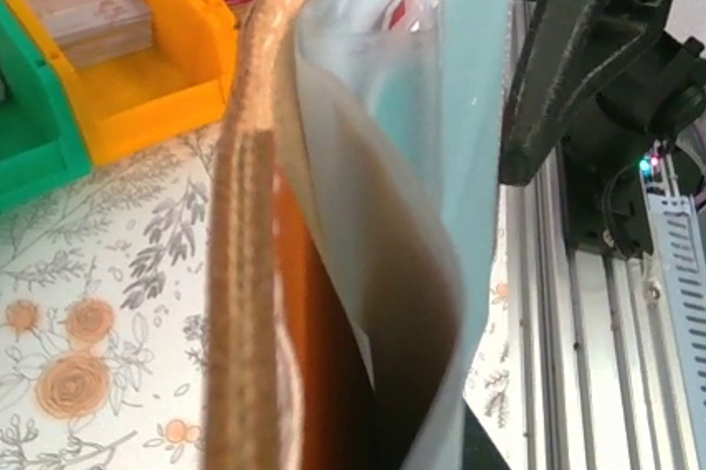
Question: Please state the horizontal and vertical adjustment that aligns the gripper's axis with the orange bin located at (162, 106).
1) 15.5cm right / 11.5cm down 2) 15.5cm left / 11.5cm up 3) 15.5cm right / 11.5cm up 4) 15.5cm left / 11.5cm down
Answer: 4

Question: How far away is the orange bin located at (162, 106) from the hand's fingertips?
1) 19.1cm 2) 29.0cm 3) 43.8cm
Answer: 3

